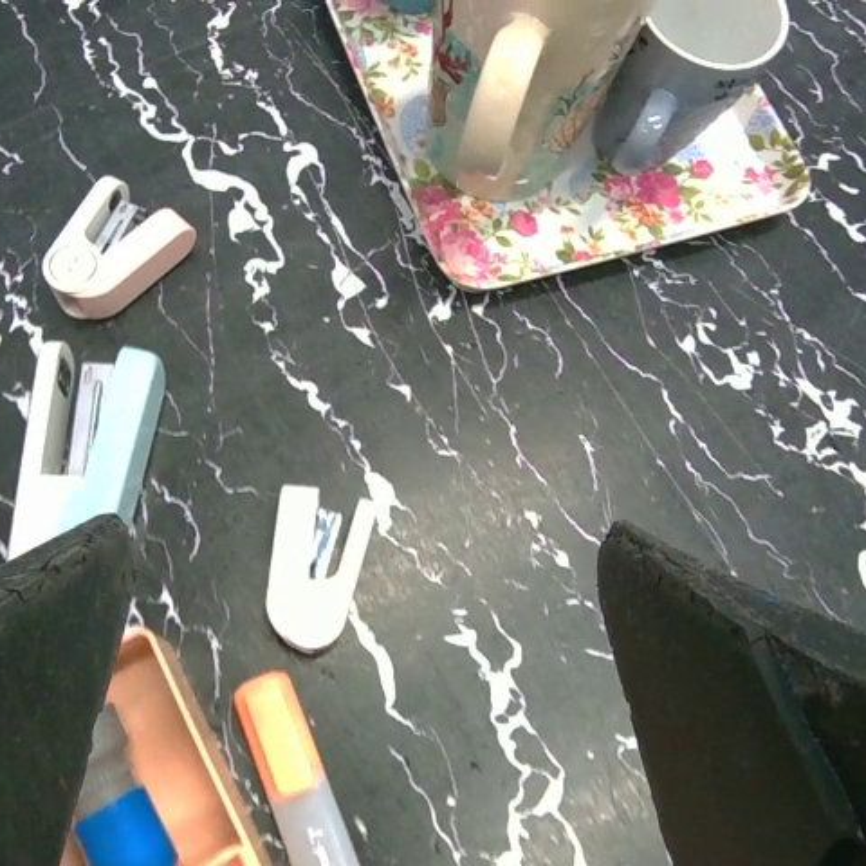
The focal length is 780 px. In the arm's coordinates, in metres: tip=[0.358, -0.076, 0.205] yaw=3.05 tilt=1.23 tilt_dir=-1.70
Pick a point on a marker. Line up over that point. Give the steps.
Marker: at (313, 829)
Going straight down, the gripper lands at: (324, 630)
Offset right in the picture: about -0.001 m
Offset up in the picture: about -0.072 m
Picture right, in the arm's axes = (cos(yaw), sin(yaw)) = (cos(3.05), sin(3.05)) = (-0.996, 0.091)
Picture up, in the arm's axes = (-sin(yaw), cos(yaw)) = (-0.091, -0.996)
Move = offset right * picture right + offset up * picture up = -0.001 * (-0.996, 0.091) + (-0.072) * (-0.091, -0.996) = (0.008, 0.072) m
New position = tip + move = (0.358, -0.076) + (0.008, 0.072) = (0.366, -0.004) m
Distance to move = sqrt(0.008^2 + 0.072^2) = 0.072 m
Lined up already (within 0.02 m)? 0.072 >= 0.02, so no
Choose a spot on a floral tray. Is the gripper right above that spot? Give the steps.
Floral tray: at (610, 215)
Going straight down, the gripper lands at: (324, 630)
Offset right in the picture: about 0.144 m
Offset up in the picture: about 0.215 m
Picture right, in the arm's axes = (cos(yaw), sin(yaw)) = (cos(3.05), sin(3.05)) = (-0.996, 0.091)
Picture up, in the arm's axes = (-sin(yaw), cos(yaw)) = (-0.091, -0.996)
Move = offset right * picture right + offset up * picture up = 0.144 * (-0.996, 0.091) + 0.215 * (-0.091, -0.996) = (-0.163, -0.201) m
New position = tip + move = (0.358, -0.076) + (-0.163, -0.201) = (0.195, -0.277) m
Distance to move = sqrt((-0.163)^2 + (-0.201)^2) = 0.259 m
Lined up (within 0.02 m)? 0.259 >= 0.02, so no
